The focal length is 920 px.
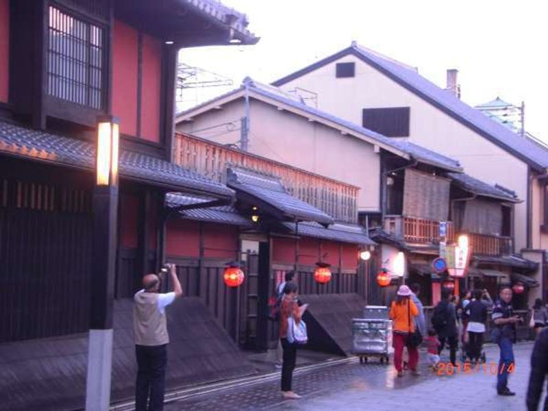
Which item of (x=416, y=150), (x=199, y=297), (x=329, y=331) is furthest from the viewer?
(x=416, y=150)

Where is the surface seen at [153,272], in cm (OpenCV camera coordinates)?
(-221, 122, 1686)

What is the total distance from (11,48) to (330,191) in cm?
1506

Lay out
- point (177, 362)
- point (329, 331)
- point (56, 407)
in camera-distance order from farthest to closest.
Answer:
point (329, 331), point (177, 362), point (56, 407)

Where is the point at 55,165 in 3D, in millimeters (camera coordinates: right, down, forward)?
(-2808, -514, 11828)

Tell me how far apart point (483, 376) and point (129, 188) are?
849 cm

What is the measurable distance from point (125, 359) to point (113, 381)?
0.74m

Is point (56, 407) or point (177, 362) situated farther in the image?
point (177, 362)

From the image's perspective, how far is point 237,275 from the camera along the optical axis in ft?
61.9

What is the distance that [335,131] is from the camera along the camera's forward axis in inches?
1260

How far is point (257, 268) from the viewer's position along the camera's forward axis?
899 inches

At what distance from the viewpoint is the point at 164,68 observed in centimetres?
1709

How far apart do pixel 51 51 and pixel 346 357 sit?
11942 millimetres

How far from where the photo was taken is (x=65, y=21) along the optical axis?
13.8 meters

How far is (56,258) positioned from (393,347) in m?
8.72

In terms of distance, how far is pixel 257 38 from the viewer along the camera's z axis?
1698cm

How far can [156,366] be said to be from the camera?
37.9ft

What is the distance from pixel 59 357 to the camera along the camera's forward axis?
42.9 feet

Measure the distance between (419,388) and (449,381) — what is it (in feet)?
4.69

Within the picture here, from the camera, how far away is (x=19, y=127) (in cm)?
1284

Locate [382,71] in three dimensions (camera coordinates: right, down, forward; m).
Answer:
(4.96, -6.11, 42.09)

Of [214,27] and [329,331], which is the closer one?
[214,27]

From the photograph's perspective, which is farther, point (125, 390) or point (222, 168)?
point (222, 168)
